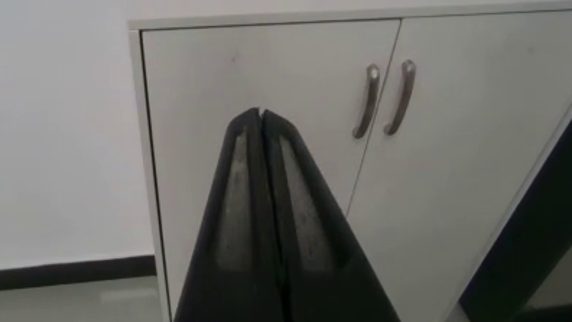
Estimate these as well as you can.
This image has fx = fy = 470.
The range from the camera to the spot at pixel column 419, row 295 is 0.828 m.
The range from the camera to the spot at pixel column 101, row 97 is 0.725 m.
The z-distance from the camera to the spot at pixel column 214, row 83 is 0.430 m.
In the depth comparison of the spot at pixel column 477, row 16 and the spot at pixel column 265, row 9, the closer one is the spot at pixel column 265, row 9.
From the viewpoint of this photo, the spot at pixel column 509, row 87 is 0.551 m away.
